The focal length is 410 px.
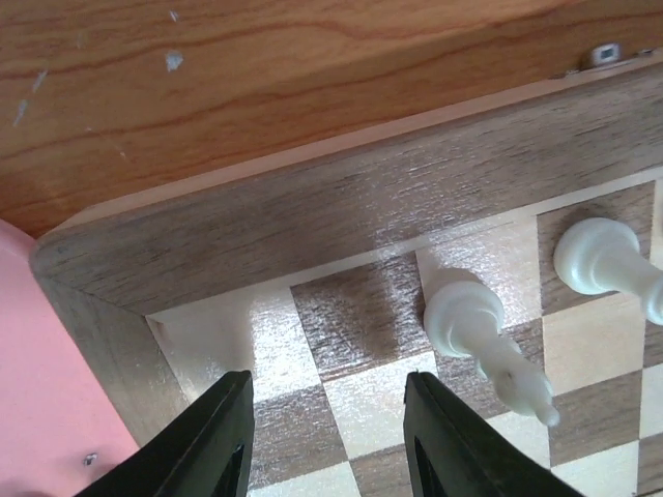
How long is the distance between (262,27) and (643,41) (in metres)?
0.102

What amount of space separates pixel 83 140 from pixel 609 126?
0.408ft

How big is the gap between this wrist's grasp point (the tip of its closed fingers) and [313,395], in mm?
13

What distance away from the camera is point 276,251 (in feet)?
0.297

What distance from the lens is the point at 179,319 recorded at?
0.307 ft

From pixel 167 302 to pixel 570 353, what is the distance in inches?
4.29

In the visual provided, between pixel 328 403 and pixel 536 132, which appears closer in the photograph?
pixel 536 132

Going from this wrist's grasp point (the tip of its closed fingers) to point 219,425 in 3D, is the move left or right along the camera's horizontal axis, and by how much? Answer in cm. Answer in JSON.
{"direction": "left", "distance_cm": 1.9}

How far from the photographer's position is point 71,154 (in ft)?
0.328

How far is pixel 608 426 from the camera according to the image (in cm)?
12.7

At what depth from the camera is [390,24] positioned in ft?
0.324

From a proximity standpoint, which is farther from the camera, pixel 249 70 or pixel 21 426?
pixel 21 426

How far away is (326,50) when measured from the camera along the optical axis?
0.325ft

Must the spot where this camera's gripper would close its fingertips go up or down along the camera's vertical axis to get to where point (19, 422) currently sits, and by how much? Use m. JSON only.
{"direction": "down", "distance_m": 0.019}

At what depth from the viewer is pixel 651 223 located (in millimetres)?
101

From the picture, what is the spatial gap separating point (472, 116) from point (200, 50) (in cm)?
6.5

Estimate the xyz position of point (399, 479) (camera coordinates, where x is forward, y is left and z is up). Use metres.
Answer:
(0.124, -0.022, -0.071)

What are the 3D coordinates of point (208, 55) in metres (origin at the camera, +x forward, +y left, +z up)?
(0.096, 0.028, 0.047)

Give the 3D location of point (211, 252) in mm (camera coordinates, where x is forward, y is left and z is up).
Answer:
(89, 25, 0)

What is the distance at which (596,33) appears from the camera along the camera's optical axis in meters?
0.106

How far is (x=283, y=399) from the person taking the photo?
0.348 feet

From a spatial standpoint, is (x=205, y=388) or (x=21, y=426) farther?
(x=21, y=426)

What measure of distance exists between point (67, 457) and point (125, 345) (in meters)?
0.069

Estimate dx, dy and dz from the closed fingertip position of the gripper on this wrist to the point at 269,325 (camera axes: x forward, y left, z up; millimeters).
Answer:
(2, 15, 16)
